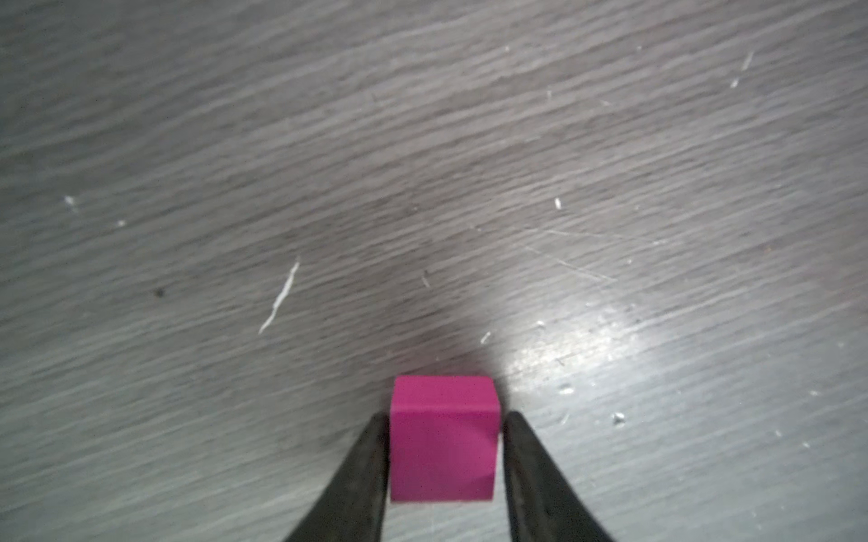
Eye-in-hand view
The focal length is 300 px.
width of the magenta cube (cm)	2.9
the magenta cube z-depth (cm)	8.2
